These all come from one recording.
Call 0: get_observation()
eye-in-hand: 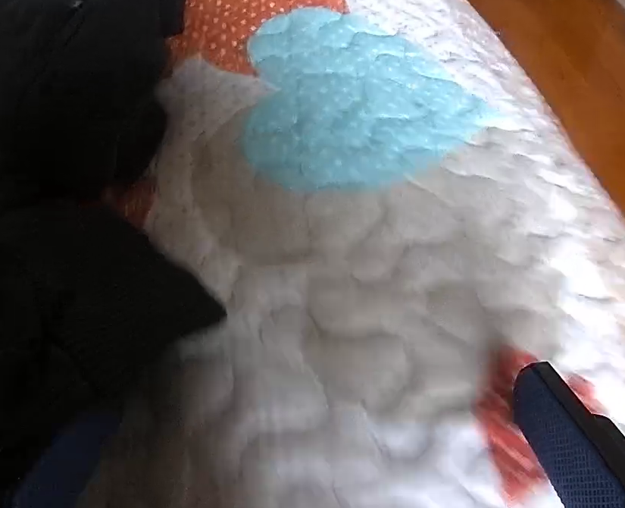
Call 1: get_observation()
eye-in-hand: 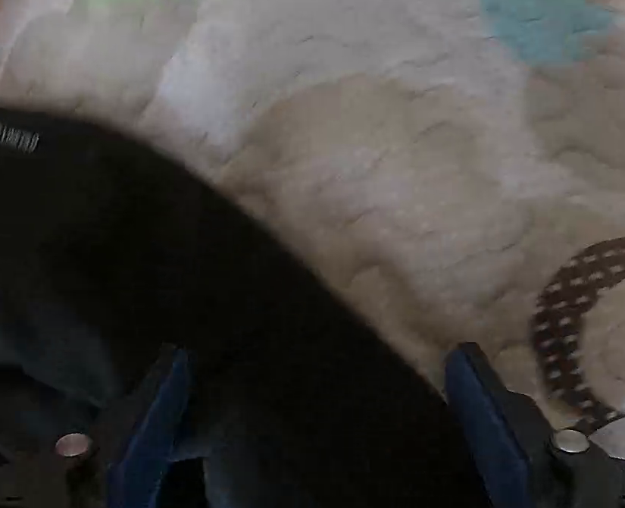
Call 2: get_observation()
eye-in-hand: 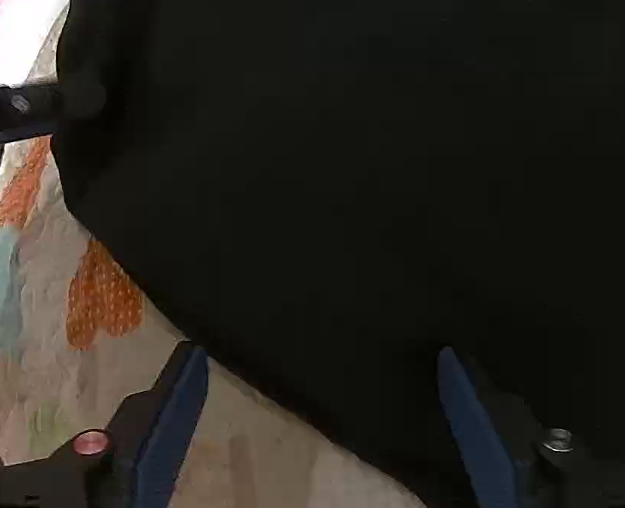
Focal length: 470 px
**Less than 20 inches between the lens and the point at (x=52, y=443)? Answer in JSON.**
{"estimate": true}

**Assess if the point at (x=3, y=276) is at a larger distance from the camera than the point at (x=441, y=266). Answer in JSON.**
{"estimate": true}

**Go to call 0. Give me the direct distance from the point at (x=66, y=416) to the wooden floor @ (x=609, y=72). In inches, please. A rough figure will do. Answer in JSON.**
{"estimate_in": 52}

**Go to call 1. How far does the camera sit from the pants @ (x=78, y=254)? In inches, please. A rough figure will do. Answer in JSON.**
{"estimate_in": 5}

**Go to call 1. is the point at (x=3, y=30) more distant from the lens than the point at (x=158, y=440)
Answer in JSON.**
{"estimate": true}

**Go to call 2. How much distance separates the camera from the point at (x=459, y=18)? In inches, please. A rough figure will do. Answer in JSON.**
{"estimate_in": 5}

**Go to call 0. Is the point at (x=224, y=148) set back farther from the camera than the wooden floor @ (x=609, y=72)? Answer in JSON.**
{"estimate": false}

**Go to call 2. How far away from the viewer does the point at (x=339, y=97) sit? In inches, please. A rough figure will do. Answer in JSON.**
{"estimate_in": 6}

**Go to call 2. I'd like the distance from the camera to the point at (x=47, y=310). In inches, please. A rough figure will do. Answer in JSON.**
{"estimate_in": 9}

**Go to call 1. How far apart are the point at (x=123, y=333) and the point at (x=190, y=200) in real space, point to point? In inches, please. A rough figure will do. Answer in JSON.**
{"estimate_in": 2}

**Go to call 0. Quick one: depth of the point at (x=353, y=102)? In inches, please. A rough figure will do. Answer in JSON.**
{"estimate_in": 6}

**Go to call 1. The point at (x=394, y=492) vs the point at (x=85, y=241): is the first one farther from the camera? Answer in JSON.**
{"estimate": false}

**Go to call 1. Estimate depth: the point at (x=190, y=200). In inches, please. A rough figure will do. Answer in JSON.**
{"estimate_in": 6}

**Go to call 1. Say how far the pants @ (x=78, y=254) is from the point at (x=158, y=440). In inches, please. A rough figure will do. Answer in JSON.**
{"estimate_in": 3}

